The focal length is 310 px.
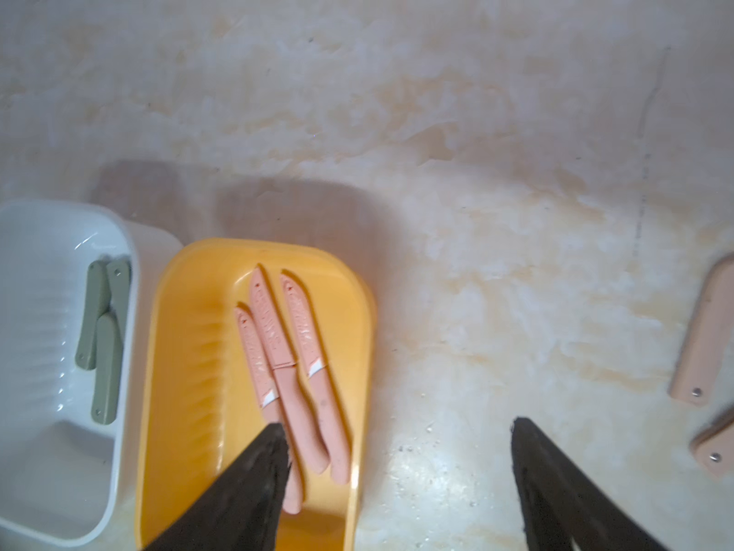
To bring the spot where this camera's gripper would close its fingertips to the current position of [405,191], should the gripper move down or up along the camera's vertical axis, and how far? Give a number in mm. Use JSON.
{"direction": "up", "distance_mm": 117}

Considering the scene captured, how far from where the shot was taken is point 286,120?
29.0cm

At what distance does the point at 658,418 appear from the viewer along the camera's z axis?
0.209 metres

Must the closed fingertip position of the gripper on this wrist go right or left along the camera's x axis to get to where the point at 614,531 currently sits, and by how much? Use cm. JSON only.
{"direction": "right", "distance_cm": 3.7}

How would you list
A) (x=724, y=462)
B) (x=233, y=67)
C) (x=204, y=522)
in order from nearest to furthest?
(x=204, y=522) → (x=724, y=462) → (x=233, y=67)

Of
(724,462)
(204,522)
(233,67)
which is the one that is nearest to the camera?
(204,522)

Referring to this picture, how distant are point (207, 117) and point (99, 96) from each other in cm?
13.2

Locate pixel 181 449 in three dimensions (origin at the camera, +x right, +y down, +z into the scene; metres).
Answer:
(-0.154, 0.136, 0.274)

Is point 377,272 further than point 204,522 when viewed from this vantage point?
Yes

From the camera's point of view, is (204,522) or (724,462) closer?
(204,522)

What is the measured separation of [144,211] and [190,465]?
22.8cm

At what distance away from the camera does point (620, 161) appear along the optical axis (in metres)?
0.218

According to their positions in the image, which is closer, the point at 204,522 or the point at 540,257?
the point at 204,522

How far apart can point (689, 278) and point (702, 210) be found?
4.7 cm

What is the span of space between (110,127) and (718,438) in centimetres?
58.6

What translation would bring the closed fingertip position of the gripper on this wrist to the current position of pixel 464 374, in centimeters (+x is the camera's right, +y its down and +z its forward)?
(7.2, 2.5, 15.0)

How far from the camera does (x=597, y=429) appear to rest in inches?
8.65

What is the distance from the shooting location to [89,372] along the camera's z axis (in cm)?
34.1

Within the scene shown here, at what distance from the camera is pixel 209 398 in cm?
29.7

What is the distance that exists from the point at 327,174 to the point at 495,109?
150 millimetres

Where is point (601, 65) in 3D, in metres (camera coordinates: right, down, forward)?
(0.182, -0.152, 0.223)

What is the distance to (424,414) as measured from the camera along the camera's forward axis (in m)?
0.254

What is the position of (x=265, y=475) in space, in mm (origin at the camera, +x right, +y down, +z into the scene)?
(-26, 49, 84)

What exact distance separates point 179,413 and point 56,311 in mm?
185

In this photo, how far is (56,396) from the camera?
0.346 m

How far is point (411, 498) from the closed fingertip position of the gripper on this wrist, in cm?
20.3

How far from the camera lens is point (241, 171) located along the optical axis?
30.1 cm
